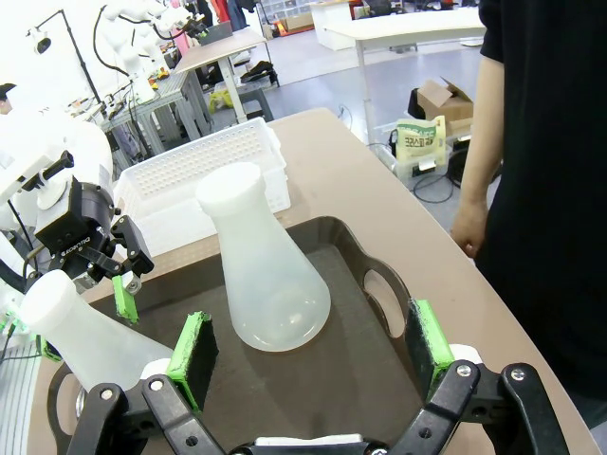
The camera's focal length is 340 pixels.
[request] Distance of the small packet at (422,144) from the lens, in m?
[reply] 1.77 m
[request] Kindly provide the distance between the small packet at (422,144) and the spot at (283,82). Answer in m.
[reply] 2.74 m
[request] How far is the spot at (37,87) away from the spot at (577,61), in m?
[reply] 2.94 m
[request] Measure the straight-line distance from the spot at (197,124) to the spot at (117,409). Answer in m.
[reply] 2.58 m
[request] If you measured straight from the spot at (360,58) to the spot at (419,40) with a ruler, what would you get, in m?
[reply] 0.33 m
[request] The spot at (283,82) further away than the spot at (577,61)? Write 1 for yes and 0 for no.
[reply] 1
[request] What's the depth to the spot at (360,58), in m?
[reply] 1.61 m
[request] How far is the spot at (117,409) from me, looking through this camera, in m?
[reply] 0.08 m
